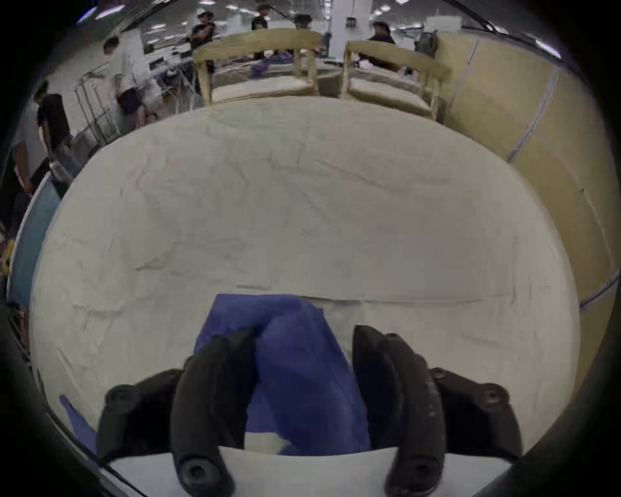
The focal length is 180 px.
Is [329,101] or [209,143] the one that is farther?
[329,101]

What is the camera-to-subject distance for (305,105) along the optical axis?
0.35m

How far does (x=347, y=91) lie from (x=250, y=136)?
30.92 inches

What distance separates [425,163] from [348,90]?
770 mm

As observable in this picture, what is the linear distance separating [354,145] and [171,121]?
1.709 feet

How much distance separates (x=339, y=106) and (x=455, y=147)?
1.058 ft

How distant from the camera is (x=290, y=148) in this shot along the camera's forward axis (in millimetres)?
248

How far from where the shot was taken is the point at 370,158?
0.25 metres

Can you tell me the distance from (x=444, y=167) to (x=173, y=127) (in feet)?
2.04

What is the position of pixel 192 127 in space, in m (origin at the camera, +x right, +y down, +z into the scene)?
(-0.265, -0.272, 0.296)

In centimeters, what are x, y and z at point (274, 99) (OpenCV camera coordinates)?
(-9.7, -39.5, 37.5)

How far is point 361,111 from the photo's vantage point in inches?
13.86

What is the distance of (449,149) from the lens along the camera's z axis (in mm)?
312

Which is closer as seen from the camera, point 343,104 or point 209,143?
point 209,143

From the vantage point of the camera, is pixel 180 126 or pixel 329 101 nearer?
pixel 180 126

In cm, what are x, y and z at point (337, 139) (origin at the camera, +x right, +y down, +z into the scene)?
(4.4, -17.9, 26.6)

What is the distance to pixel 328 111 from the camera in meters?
0.33

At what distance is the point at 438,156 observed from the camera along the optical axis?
280mm

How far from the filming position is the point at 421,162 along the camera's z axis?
258 mm

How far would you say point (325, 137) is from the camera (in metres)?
0.27

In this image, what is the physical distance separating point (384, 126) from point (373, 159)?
0.16 m
